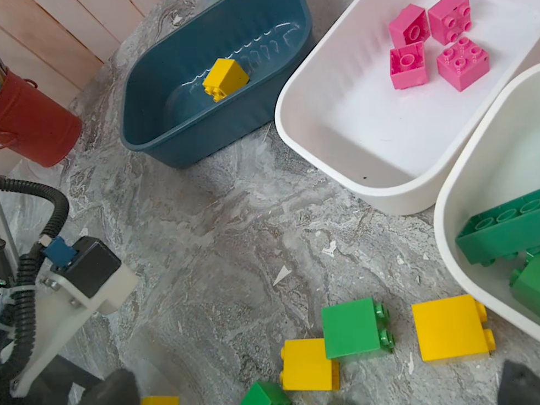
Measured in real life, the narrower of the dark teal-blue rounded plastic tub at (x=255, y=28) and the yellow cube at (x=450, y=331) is the yellow cube.
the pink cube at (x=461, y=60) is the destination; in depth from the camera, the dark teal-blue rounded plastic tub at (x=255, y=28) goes closer
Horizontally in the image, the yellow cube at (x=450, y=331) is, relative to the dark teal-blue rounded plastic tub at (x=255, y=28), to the right.
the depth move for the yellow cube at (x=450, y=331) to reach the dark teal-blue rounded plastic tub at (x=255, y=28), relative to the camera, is farther
